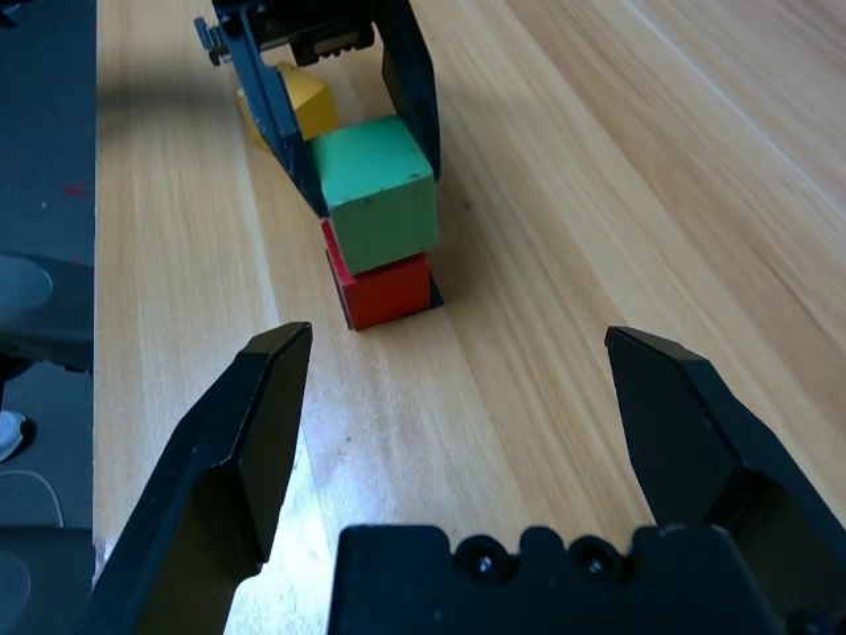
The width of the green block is 4.1 centimeters.
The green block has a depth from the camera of 19.6 centimeters.
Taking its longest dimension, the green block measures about 6.0 centimeters.
